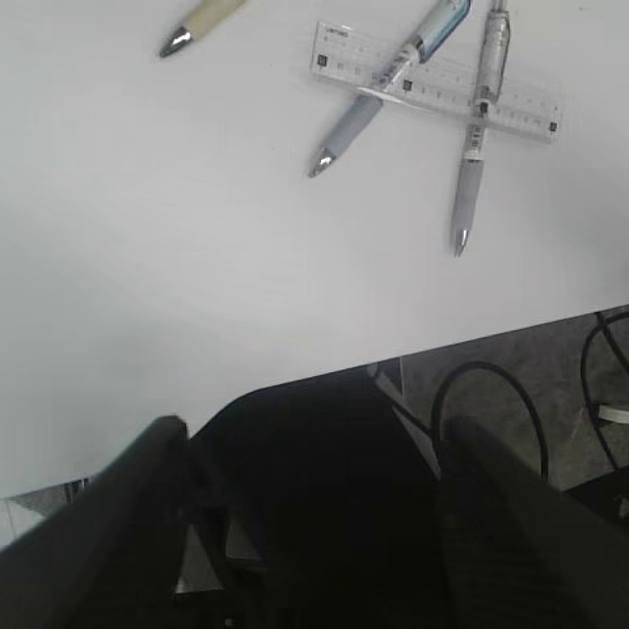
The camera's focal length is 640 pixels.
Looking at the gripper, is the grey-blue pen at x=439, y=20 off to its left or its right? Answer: right
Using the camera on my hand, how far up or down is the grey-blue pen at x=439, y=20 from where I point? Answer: up 3.4 inches
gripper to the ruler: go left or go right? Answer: right
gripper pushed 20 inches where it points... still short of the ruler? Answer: nope
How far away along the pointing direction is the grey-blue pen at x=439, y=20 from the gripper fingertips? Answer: 11.1 inches
